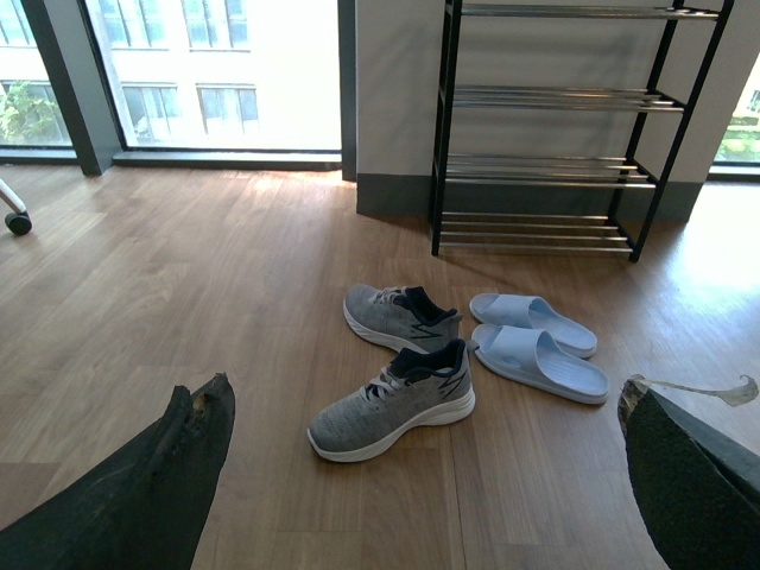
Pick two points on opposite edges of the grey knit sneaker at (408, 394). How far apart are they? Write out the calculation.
Physical size ≈ 24.2 cm
Edge pixels: (309, 437), (469, 368)
Size in pixels = √((469 - 309)² + (437 - 368)²) = 174 px
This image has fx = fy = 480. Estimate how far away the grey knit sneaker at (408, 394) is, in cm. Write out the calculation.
Distance = focal length · physical size / size in pixels = 480 · 24.2 / 174 = 66.8 cm
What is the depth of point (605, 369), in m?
0.820
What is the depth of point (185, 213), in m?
1.365
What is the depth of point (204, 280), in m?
1.054
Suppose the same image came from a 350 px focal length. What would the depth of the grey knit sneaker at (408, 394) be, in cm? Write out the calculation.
Distance = focal length · physical size / size in pixels = 350 · 24.2 / 174 = 48.7 cm
